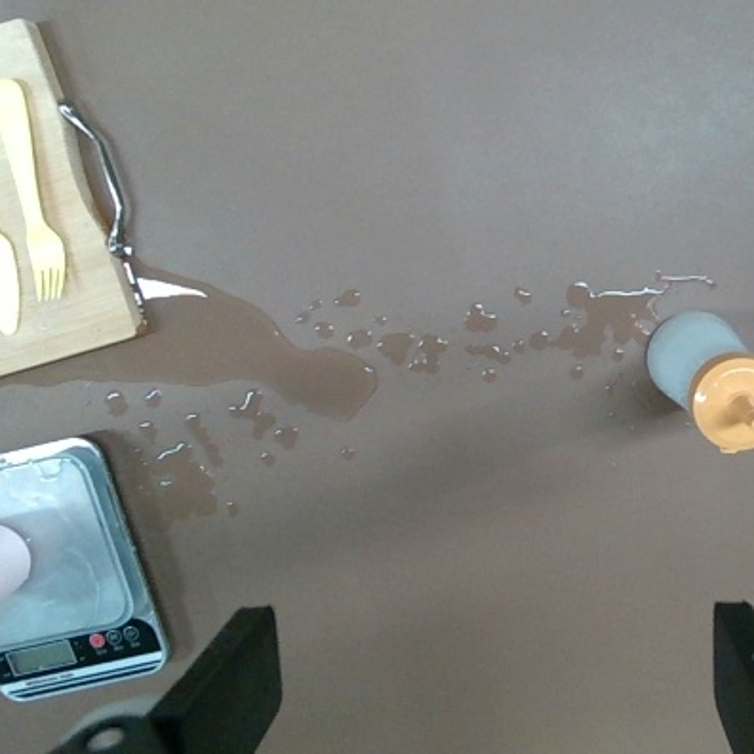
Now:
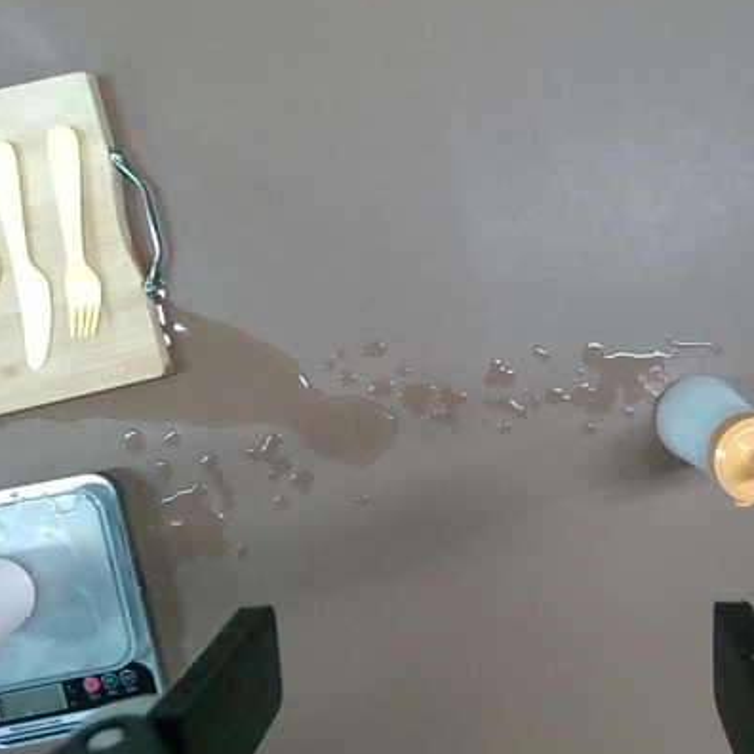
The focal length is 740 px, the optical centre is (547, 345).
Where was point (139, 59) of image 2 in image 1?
[80, 2]
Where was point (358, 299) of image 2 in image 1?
[329, 247]
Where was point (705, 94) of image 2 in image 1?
[689, 1]
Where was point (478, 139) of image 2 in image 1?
[443, 68]
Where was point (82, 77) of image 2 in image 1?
[21, 24]
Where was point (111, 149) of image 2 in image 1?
[60, 101]
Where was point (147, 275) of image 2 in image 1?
[110, 232]
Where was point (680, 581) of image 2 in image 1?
[679, 526]
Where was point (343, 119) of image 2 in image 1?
[299, 54]
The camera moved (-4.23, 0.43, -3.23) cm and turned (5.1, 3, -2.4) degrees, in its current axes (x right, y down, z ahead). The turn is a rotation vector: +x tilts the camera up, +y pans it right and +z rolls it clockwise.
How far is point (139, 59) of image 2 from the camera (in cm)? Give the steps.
Same point in image 1: (80, 2)
Lens distortion: small
With the camera's turn undone = (80, 2) rotated by (-5.1, -3, 2.4) degrees = (57, 49)
Shift in x = 57 − 139 = -82 px
Pixels from centre = 57 − 547 = -490 px
Depth = (focal length × move right − pixels from centre × move ahead) / shift = (740 × (-4.23) − (-490) × (-3.23)) / (-82) = (-3130.2 − 1582.7) / (-82) = -4712.9 / (-82) = 57.5 cm
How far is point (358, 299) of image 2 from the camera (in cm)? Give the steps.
Same point in image 1: (329, 247)
Lens distortion: small
With the camera's turn undone = (329, 247) rotated by (-5.1, -3, 2.4) degrees = (291, 302)
Shift in x = 291 − 358 = -67 px
Pixels from centre = 291 − 547 = -256 px
Depth = (focal length × move right − pixels from centre × move ahead) / shift = (740 × (-4.23) − (-256) × (-3.23)) / (-67) = (-3130.2 − 826.88) / (-67) = -3957.08 / (-67) = 59.1 cm
